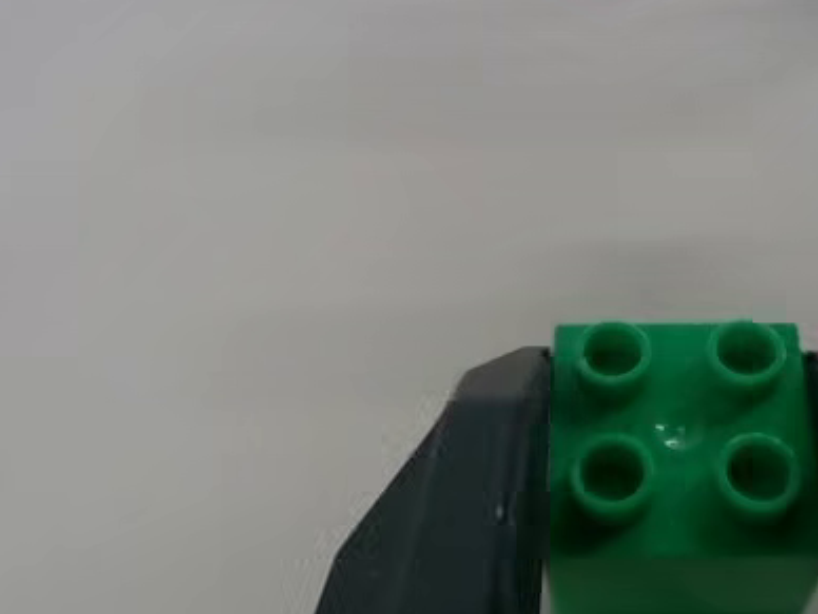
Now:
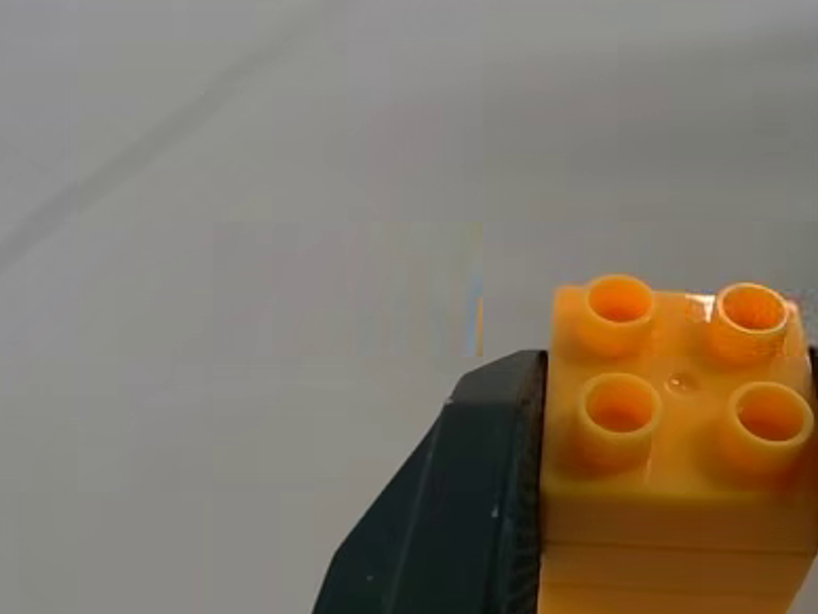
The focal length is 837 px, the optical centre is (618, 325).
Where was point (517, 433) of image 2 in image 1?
on the gripper
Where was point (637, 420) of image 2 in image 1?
moved
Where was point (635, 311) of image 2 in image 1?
moved
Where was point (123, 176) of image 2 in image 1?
out of view
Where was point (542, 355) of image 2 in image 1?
on the gripper
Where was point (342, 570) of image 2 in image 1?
on the gripper
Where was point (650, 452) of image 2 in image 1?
moved
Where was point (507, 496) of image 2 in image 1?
on the gripper
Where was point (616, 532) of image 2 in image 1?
moved
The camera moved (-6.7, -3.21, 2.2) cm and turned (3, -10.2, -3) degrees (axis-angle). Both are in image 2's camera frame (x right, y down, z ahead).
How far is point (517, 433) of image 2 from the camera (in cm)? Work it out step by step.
In image 1: it moves with the camera, so can't triangulate
Depth ≈ 7.5 cm
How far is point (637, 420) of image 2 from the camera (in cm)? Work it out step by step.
In image 1: it moved, so can't triangulate
Depth ≈ 9.0 cm
